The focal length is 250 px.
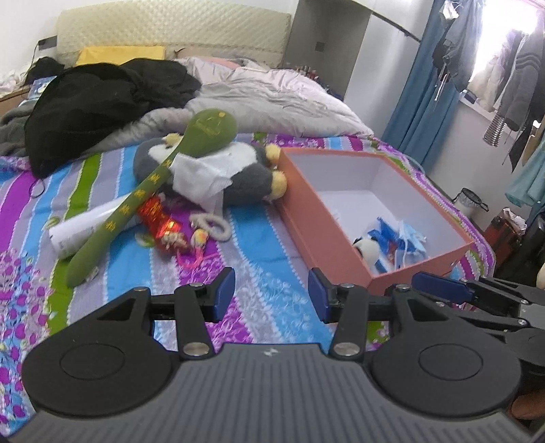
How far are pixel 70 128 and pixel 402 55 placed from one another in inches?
97.76

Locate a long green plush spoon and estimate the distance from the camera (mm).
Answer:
(153, 181), 400 mm

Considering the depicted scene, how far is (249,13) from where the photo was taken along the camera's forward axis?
59.14 inches

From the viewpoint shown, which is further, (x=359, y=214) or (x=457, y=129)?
(x=457, y=129)

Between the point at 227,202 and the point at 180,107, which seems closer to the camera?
the point at 227,202

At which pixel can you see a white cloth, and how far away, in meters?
[201,174], 0.444 meters

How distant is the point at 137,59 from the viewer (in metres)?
0.755

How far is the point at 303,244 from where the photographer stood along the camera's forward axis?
0.448 metres

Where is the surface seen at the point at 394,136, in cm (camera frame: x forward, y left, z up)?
(233.4, -126.4, 79.9)

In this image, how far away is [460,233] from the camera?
16.72 inches

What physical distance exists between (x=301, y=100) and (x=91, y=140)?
2.770ft

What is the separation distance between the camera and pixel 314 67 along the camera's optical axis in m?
2.040

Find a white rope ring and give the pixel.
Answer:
[211, 225]

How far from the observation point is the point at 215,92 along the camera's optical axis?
2.882 feet

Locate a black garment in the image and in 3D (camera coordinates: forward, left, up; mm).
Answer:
(102, 99), at (479, 417, 282)

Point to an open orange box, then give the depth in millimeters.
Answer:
(341, 239), 345 millimeters

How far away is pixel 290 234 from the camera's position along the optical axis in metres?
0.495

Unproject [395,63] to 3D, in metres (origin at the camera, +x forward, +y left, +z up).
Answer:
(1.822, -1.120, 1.360)

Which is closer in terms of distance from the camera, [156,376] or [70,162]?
[156,376]

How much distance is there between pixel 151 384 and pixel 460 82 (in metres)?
1.737

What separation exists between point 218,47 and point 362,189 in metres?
1.640

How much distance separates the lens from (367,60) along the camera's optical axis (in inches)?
67.40

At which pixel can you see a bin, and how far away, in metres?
[470, 204], 1.657 metres
